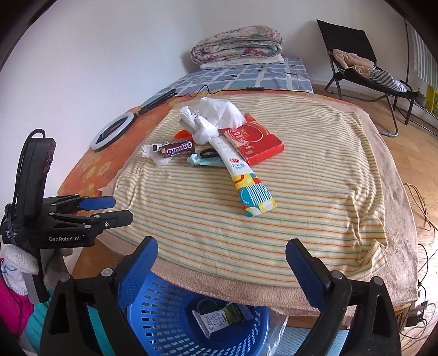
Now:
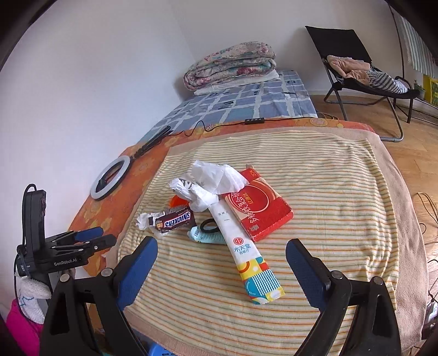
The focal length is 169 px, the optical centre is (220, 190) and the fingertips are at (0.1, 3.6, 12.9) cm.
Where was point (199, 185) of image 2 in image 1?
[204, 117]
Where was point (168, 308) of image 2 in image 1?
[159, 226]
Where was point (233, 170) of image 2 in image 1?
[234, 107]
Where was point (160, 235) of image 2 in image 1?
[161, 163]
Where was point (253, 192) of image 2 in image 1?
[250, 129]
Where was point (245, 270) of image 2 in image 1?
[240, 180]
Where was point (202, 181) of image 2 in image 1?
[207, 114]
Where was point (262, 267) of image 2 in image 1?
[255, 180]
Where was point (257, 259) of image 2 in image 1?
[251, 174]
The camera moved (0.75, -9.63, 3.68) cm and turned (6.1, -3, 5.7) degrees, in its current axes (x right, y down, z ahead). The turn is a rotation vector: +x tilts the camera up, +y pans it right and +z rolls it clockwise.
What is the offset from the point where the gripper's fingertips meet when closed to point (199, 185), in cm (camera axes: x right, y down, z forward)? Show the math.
In image 1: (204, 117)
Lens distortion: too large to triangulate
Depth by eye ≈ 28.0 cm
Right of the camera = (x − centre x) × depth ÷ focal length = (199 − 220) × 28.0 ÷ 169 = -3.5 cm
Down from the camera = (y − centre y) × depth ÷ focal length = (185 − 190) × 28.0 ÷ 169 = -0.8 cm
Offset = (right, down, depth) − fingertips = (-3.5, -0.8, 28.0) − (0.1, 3.6, 12.9) = (-3.6, -4.4, 15.1) cm
If I closed now, would that point be between the fingertips? no
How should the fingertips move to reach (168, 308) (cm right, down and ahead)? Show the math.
In image 1: (159, 226)
Lens distortion: too large to triangulate
Depth by eye ≈ 21.2 cm
Right of the camera ≈ -8.4 cm
Down from the camera ≈ 18.9 cm
Offset = (right, down, depth) − fingertips = (-8.4, 18.9, 21.2) − (0.1, 3.6, 12.9) = (-8.5, 15.3, 8.3) cm
If I closed now, would that point be between the fingertips? no
